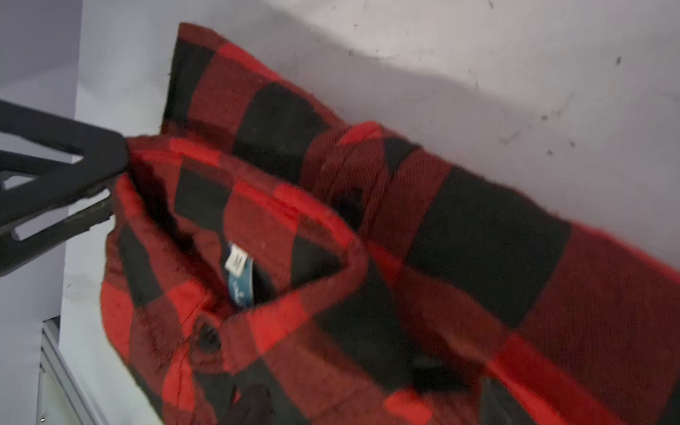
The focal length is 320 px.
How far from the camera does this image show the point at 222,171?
0.464 ft

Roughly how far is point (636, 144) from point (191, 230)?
181 mm

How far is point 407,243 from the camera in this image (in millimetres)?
117

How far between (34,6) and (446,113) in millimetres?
449

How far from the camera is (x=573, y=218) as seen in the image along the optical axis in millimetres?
110

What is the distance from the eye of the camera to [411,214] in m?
0.116

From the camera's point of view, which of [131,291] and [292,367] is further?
[131,291]

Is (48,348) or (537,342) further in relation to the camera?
(48,348)

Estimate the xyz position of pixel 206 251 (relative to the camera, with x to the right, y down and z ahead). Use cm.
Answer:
(-6.1, 1.7, 15.8)

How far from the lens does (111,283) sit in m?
0.193

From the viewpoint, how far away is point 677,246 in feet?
0.306

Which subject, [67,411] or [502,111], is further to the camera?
[67,411]

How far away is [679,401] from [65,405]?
63.1cm

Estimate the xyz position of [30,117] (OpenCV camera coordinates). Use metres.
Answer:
(-0.112, -0.032, 0.130)

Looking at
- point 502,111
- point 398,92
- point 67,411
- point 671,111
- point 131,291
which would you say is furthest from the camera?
point 67,411

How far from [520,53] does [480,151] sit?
37 millimetres

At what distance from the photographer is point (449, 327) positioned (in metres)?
0.110

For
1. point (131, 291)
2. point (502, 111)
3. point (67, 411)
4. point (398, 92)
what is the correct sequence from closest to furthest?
point (502, 111), point (398, 92), point (131, 291), point (67, 411)

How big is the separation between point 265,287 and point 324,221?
41 millimetres

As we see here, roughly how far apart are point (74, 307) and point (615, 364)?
1.727 feet

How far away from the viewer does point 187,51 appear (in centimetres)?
17.1

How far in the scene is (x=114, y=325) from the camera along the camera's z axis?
0.197 meters

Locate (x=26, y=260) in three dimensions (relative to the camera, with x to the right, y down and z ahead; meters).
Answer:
(-0.166, 0.024, 0.190)
